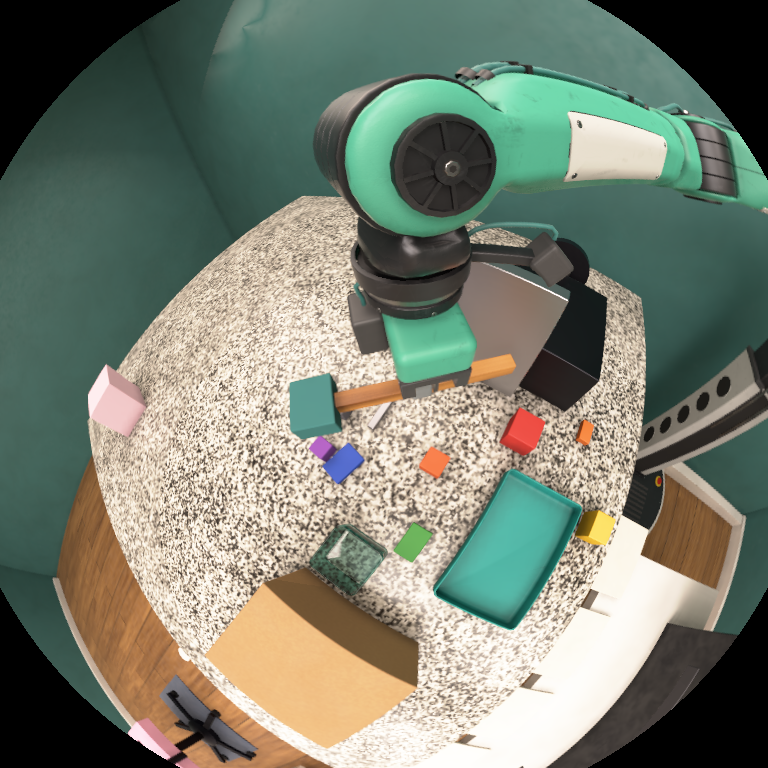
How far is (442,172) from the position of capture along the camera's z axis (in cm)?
6.4

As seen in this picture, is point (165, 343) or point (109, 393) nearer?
point (109, 393)

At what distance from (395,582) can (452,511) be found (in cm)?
14.1

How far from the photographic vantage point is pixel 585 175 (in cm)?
7.3

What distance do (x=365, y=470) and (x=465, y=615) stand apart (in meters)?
0.290

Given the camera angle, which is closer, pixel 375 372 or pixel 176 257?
pixel 375 372

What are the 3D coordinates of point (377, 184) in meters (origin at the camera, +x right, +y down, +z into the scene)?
(-0.002, -0.064, 0.067)

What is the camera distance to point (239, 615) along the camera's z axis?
19.7cm

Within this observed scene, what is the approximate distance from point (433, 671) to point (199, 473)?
0.568 metres

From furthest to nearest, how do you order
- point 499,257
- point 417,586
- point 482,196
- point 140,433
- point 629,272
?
point 629,272 → point 140,433 → point 417,586 → point 499,257 → point 482,196

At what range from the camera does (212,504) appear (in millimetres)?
396

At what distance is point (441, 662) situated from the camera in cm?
23.1

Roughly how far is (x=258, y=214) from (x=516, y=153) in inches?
84.71

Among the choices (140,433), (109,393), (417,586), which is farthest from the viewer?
(140,433)

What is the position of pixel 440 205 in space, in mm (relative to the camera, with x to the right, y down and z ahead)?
(20, -63, 77)

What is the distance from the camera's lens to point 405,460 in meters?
0.403

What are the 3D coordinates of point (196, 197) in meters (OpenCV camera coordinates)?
(-1.665, -1.656, 1.476)

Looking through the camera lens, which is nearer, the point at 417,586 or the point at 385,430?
the point at 417,586

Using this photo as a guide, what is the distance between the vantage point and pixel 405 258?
102 millimetres

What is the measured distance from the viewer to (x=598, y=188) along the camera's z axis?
428mm

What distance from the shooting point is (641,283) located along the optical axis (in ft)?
1.764

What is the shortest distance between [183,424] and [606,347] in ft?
3.288

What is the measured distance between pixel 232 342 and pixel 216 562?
50.8 cm
